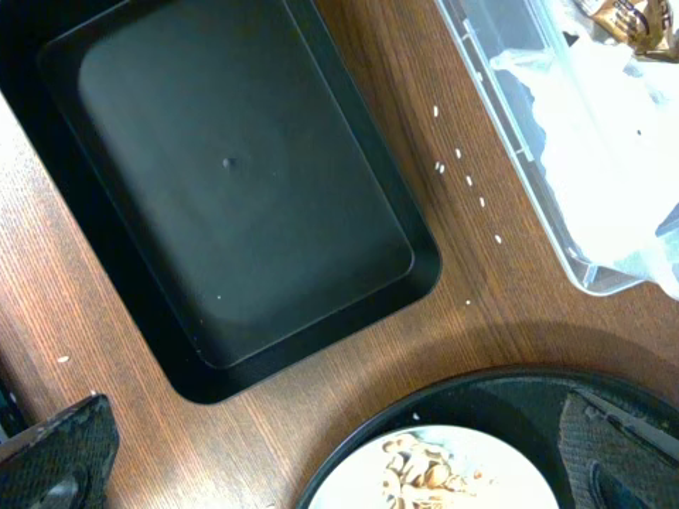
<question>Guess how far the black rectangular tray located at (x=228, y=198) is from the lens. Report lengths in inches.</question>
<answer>12.4</answer>
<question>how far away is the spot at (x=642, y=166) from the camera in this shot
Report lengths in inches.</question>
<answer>11.8</answer>
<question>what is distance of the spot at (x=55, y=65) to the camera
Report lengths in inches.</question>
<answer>12.0</answer>
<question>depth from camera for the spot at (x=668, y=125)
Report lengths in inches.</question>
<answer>11.7</answer>
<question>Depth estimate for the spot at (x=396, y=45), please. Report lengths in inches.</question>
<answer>12.2</answer>
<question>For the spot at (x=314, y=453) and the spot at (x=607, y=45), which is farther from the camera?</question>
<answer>spot at (x=314, y=453)</answer>
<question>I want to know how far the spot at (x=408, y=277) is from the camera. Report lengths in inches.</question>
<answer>12.6</answer>
